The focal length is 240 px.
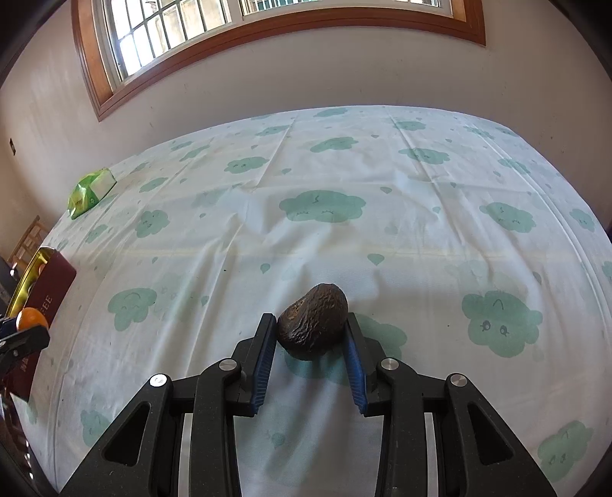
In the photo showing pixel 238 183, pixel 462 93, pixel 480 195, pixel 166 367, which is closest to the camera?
pixel 166 367

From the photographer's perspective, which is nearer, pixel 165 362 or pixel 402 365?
pixel 402 365

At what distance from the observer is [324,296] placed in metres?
0.106

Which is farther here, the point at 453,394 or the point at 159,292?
the point at 159,292

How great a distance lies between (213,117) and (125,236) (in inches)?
24.96

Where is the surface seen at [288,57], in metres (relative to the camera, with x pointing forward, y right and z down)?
(0.496, -0.053, -0.587)

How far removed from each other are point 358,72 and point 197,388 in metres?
0.752

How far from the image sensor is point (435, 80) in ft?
1.531

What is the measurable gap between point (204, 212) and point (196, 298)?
0.357ft

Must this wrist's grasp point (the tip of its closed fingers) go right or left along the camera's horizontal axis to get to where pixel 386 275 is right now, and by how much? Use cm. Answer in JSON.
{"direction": "right", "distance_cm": 5.0}

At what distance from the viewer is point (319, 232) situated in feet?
0.590

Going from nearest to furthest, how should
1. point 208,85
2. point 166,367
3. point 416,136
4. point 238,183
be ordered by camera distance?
point 166,367, point 238,183, point 416,136, point 208,85

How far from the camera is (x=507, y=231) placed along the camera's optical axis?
0.493 feet

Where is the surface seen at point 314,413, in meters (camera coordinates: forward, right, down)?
(0.099, 0.004, 0.076)

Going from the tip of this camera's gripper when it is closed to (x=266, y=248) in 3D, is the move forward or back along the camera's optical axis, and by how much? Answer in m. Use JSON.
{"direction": "forward", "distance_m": 0.048}

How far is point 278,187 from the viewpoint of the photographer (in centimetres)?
23.3

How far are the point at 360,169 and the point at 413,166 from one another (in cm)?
6.2

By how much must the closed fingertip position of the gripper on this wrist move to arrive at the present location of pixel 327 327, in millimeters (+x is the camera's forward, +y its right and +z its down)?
(-31, 8, -7)

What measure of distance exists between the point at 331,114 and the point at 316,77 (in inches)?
11.50

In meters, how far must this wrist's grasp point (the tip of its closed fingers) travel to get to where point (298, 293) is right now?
0.025

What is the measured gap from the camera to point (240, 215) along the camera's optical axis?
0.212 m

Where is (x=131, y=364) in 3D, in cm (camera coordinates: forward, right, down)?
(12.5, -12.9, 7.7)

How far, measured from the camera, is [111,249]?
0.224 meters

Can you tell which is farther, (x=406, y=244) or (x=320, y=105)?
(x=320, y=105)

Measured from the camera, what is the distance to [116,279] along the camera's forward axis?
7.36 inches

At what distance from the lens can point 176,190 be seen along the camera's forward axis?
28.1 cm

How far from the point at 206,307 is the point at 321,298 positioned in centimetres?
8.9
